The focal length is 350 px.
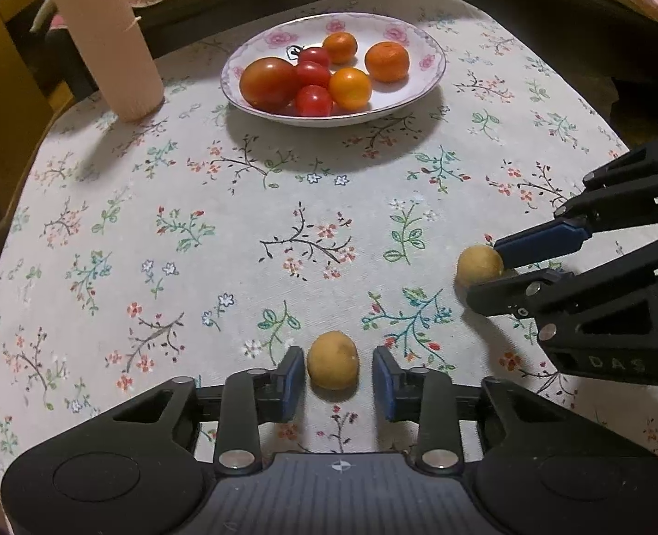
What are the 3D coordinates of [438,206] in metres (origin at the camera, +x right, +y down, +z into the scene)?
(0.068, -0.038, 0.206)

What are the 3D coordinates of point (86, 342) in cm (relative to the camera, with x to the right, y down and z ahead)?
(-15.9, 4.8, 18.2)

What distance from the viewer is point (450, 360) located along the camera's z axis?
16.3 centimetres

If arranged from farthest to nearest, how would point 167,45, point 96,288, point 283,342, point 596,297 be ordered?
point 167,45, point 96,288, point 283,342, point 596,297

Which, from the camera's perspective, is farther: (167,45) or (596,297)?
(167,45)

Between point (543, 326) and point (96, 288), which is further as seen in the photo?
point (96, 288)

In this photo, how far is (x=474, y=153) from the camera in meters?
0.223

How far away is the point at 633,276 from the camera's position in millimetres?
77

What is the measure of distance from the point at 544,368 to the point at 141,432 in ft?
0.601

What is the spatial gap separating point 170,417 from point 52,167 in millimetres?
359

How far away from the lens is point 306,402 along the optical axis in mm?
161

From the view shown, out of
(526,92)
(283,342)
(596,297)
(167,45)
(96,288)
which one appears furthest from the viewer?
(167,45)

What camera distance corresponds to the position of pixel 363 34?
28.3cm

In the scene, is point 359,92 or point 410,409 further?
point 359,92

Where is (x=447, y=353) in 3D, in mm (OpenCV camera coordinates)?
(60, 44, 165)

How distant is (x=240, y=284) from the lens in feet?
0.635

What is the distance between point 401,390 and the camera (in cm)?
10.6

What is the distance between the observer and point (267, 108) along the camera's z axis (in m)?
0.224

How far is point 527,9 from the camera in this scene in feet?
1.085

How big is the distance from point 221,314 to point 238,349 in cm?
2.4

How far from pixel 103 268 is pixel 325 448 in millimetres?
188

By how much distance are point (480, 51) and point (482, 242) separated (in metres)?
0.244

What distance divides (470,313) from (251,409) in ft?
0.436
